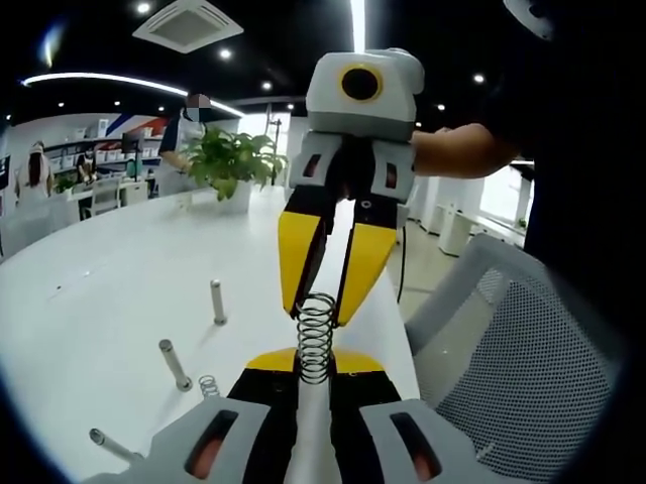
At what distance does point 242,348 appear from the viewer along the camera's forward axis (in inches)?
7.85

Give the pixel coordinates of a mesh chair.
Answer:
[525, 364]

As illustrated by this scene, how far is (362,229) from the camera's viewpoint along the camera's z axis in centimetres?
9.6

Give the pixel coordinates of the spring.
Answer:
(315, 338)

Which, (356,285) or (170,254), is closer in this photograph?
(356,285)

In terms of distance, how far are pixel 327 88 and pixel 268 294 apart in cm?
26.9

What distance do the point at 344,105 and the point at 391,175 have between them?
58 mm

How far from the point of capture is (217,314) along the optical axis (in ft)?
0.734

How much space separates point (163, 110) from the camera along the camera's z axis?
3.202 m

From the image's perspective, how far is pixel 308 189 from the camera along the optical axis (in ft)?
0.375

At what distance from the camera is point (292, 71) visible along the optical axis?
2971 millimetres

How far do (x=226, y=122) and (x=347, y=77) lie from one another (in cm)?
603.7

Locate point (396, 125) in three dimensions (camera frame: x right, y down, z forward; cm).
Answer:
(5.2, -8.5, 12.1)

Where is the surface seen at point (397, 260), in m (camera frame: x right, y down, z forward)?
(1.045, 0.144, 2.761)

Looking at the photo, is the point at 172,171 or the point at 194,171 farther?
the point at 172,171

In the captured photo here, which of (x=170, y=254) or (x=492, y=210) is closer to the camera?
(x=170, y=254)

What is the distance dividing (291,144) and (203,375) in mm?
5373

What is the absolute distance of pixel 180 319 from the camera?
21.5cm

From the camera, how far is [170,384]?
0.131 m
